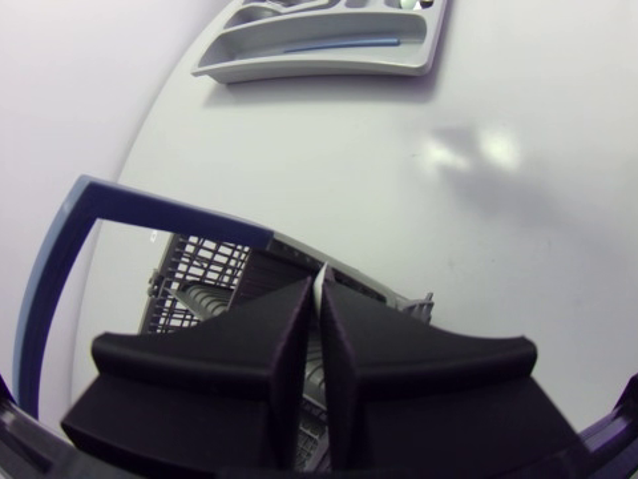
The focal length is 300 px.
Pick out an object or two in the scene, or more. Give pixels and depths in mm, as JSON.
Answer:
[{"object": "blue handle", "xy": [61, 266], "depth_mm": 62}]

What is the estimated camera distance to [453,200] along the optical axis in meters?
0.218

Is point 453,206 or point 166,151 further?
point 166,151

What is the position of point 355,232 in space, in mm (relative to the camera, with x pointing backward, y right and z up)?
(-253, 31, 6)

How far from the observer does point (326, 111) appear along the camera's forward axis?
0.304 m

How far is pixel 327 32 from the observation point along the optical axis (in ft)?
1.037

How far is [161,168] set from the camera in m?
0.450

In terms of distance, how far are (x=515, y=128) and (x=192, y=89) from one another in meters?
0.528

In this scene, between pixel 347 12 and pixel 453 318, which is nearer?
pixel 453 318

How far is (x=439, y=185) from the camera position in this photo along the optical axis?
227 millimetres

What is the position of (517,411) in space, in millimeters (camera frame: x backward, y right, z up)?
(-32, 29, -26)

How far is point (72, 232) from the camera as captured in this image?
0.062m

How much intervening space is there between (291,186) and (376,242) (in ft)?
0.357

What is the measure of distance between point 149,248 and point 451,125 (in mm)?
426

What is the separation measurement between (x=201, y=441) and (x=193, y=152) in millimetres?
445

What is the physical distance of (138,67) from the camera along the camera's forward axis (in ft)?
1.712

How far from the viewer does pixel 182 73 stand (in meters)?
0.536

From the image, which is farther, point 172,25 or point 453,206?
point 172,25
